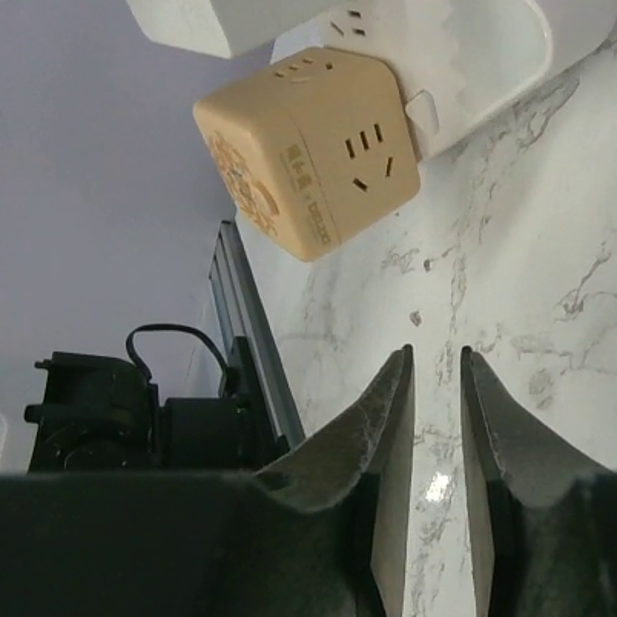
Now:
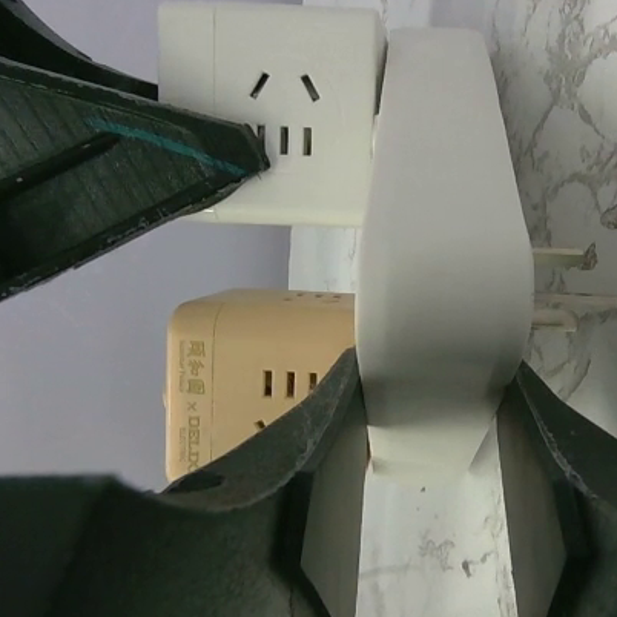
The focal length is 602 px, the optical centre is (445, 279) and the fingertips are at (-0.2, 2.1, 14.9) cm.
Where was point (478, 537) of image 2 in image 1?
[444, 239]
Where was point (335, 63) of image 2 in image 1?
out of view
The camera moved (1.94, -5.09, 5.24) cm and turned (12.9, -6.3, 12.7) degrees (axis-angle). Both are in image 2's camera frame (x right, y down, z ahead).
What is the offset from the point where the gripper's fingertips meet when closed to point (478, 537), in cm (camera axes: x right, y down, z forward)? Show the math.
Same point in image 1: (444, 239)
Lens distortion: small
With the camera's turn undone = (444, 239) rotated by (-12.9, 6.3, -12.7) degrees = (517, 368)
Shift in y = 368 - 537 = -169 px
Pixels from centre = 368 - 279 = 89 px
Depth = (focal length * move down - pixels from centre * move ahead) / shift = (602 * (-5.09) - 89 * 5.24) / (-169) = (-3064.18 - 466.36) / (-169) = -3530.54 / (-169) = 20.9 cm
Right of the camera = (x - centre x) * depth / focal length = (478 - 445) * 20.9 / 602 = 1.1 cm
Down from the camera = (y - centre y) * depth / focal length = (537 - 279) * 20.9 / 602 = 9.0 cm
From the fingertips = (right, down, depth) - fingertips = (1.1, 9.0, 20.9) - (-0.2, 2.1, 14.9) = (1.3, 6.9, 6.0) cm
Between the fingers? no
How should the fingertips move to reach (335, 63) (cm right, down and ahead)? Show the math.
Same point in image 1: out of view, so can't triangulate
Estimated depth: about 16.3 cm
Right of the camera = (x - centre x) * depth / focal length = (335 - 445) * 16.3 / 602 = -3.0 cm
Down from the camera = (y - centre y) * depth / focal length = (63 - 279) * 16.3 / 602 = -5.8 cm
From the fingertips = (right, down, depth) - fingertips = (-3.0, -5.8, 16.3) - (-0.2, 2.1, 14.9) = (-2.8, -7.9, 1.4) cm
Between the fingers? no
